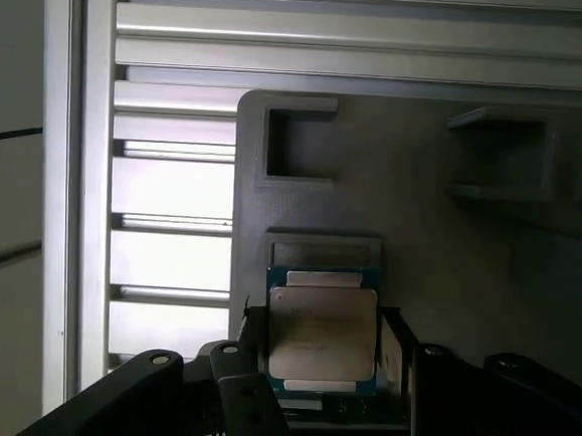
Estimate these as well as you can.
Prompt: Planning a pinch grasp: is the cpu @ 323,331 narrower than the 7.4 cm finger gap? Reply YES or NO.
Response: YES

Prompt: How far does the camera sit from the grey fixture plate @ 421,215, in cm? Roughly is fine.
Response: around 20 cm

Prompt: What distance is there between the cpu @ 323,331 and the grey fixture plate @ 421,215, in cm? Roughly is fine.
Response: around 9 cm

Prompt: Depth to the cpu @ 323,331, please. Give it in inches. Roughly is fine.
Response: around 6 in

